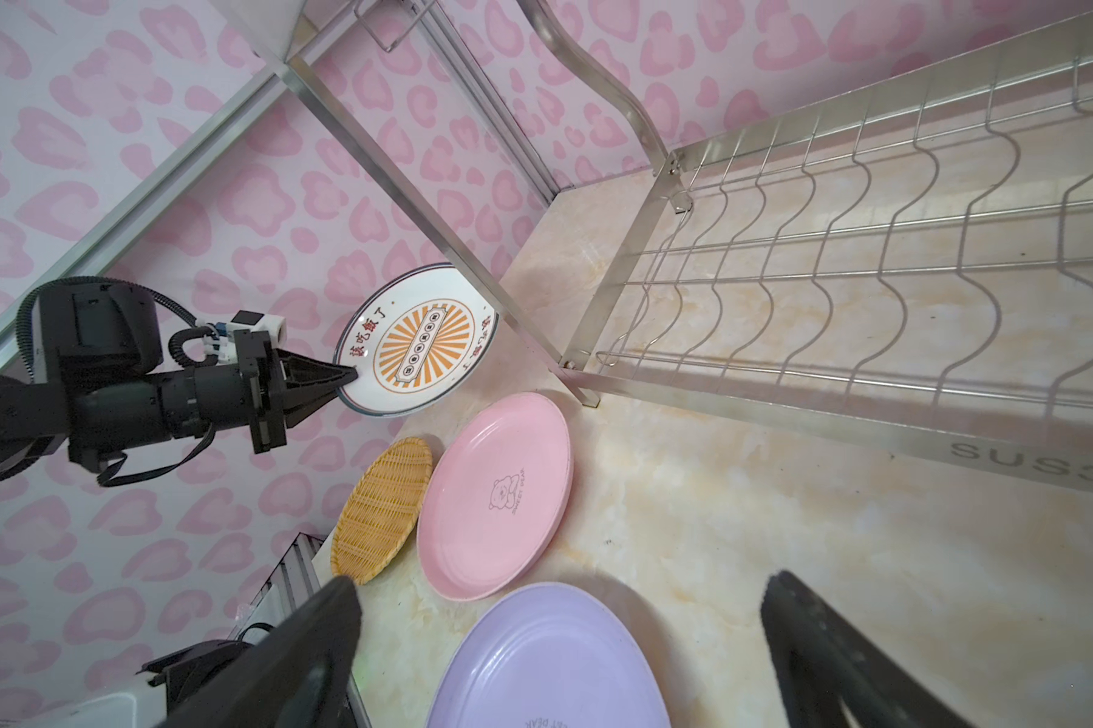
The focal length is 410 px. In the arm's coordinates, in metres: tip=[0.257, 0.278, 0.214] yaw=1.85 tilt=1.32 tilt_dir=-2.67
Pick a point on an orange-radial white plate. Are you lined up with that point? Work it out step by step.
Orange-radial white plate: at (419, 343)
Spot straight below the gripper: (787, 709)
Offset right in the image ≈ -0.248 m
Offset up in the image ≈ 0.319 m
Image right, in the arm's axes = (cos(yaw), sin(yaw)) = (cos(1.85), sin(1.85)) = (-0.276, 0.961)
Image up, in the arm's axes = (-sin(yaw), cos(yaw)) = (-0.961, -0.276)
Move = offset right × image right + offset up × image up = -0.248 × (-0.276, 0.961) + 0.319 × (-0.961, -0.276) = (-0.238, -0.326) m
Goal = tip + move = (0.257, 0.278) + (-0.238, -0.326) = (0.019, -0.048) m
Length of the move = √((-0.238)² + (-0.326)²) = 0.404 m
Lined up (within 0.02 m)? 0.404 ≥ 0.02, so no
